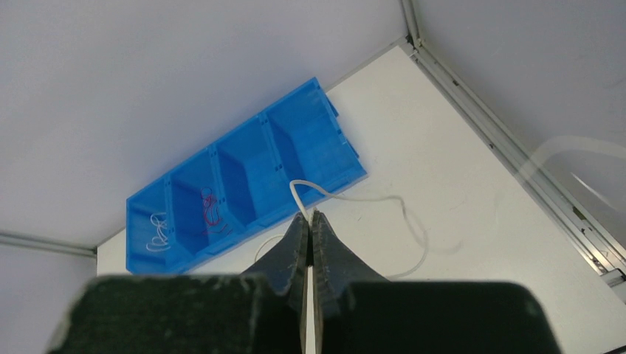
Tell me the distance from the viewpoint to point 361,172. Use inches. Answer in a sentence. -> The estimated depth of point 361,172 from the camera is 25.9 inches.
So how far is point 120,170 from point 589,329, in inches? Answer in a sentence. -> The actual distance between point 120,170 and point 589,329 is close to 39.7 inches.
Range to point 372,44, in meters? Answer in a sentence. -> Seen from the camera, point 372,44 lies at a depth of 0.816 meters.
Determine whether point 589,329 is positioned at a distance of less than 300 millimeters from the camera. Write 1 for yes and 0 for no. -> 0
